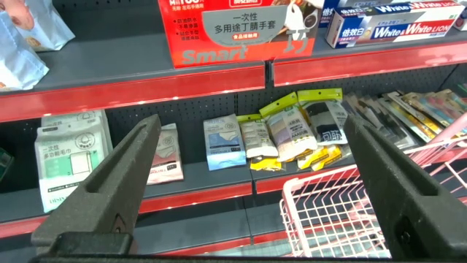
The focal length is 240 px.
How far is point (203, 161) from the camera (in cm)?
76.6
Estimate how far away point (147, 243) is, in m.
0.996
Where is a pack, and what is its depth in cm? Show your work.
Location: (226, 154)
Edges: (205, 145), (241, 138)
Size in pixels = √((241 − 205)² + (145 − 138)²) = 37 px
True size ≈ 11.4 cm
Depth = focal length × true size / size in pixels = 240 × 11.4 / 37 = 73.9 cm
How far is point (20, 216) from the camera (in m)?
0.667
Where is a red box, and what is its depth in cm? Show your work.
Location: (222, 31)
Edges: (166, 33), (315, 33)
Size in pixels = 315 − 166 = 149 px
True size ≈ 22.4 cm
Depth = focal length × true size / size in pixels = 240 × 22.4 / 149 = 36.1 cm
